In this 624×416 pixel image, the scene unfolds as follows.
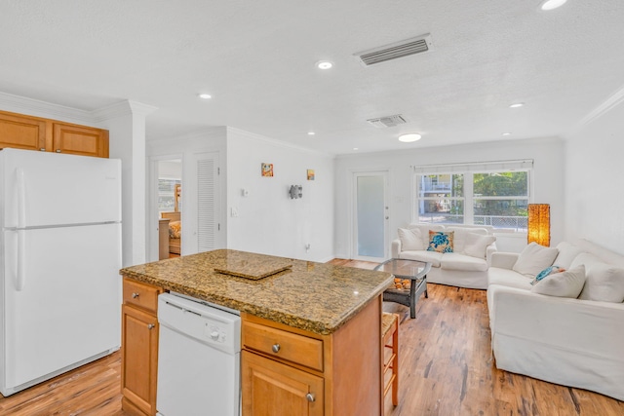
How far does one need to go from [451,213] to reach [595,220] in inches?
89.1

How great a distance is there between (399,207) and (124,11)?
17.3 feet

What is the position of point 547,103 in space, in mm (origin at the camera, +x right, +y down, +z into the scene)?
(2323, -1029, 2953)

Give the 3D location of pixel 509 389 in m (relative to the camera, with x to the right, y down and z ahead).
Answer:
(1.44, 1.32, 2.18)

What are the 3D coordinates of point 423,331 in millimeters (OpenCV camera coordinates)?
(1165, 1292, 3123)

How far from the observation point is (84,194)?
246 centimetres

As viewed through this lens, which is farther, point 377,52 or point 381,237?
point 381,237

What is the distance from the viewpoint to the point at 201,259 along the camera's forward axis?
7.15 ft

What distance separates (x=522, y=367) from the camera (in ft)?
7.68

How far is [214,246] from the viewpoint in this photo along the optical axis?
404 centimetres

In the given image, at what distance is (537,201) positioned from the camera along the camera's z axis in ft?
15.8

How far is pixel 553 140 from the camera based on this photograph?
4660 mm

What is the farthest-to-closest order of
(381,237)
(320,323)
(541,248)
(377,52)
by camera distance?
(381,237), (541,248), (377,52), (320,323)

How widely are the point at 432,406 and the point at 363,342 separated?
1126 millimetres

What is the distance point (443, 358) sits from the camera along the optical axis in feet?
8.54

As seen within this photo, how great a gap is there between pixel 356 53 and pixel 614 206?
9.73ft

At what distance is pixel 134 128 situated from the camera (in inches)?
115

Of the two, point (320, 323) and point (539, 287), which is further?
point (539, 287)

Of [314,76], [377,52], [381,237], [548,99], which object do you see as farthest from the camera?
[381,237]

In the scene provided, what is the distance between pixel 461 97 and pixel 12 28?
3202 mm

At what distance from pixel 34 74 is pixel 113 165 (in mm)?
805

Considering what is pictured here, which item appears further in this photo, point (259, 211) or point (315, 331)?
point (259, 211)

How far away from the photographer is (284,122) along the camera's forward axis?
143 inches
